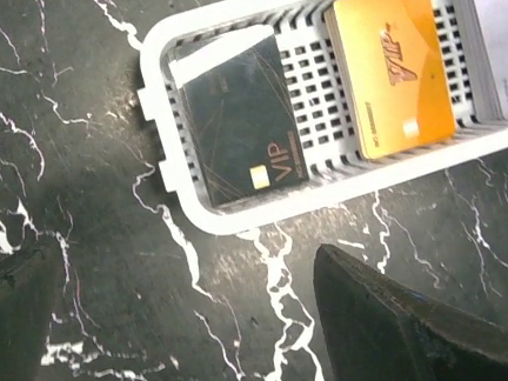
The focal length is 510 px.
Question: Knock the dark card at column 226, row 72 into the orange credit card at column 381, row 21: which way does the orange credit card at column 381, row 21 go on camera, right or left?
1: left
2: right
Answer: 2

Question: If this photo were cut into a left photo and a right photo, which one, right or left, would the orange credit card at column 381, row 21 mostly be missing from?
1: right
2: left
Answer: 2

